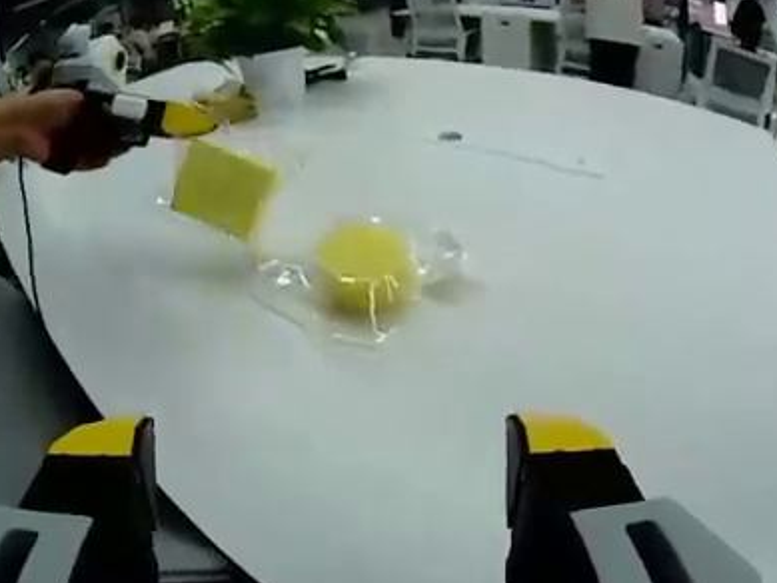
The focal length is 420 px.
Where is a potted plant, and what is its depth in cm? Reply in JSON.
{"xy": [270, 12], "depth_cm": 76.3}
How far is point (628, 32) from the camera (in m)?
1.843
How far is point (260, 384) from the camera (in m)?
0.292
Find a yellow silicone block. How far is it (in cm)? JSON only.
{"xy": [226, 188], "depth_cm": 36.6}
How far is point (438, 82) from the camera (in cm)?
92.4
